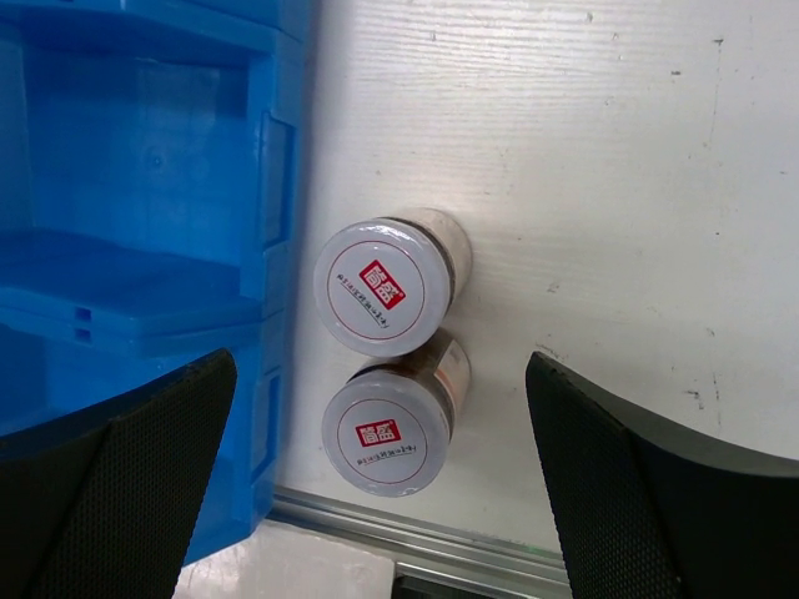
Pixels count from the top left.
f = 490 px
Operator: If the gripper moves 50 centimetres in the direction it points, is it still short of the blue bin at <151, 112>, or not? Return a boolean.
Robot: False
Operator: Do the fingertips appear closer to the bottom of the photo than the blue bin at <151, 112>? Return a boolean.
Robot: True.
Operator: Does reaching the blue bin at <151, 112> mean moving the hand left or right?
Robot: Left.
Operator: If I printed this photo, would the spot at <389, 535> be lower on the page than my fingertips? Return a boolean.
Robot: True.
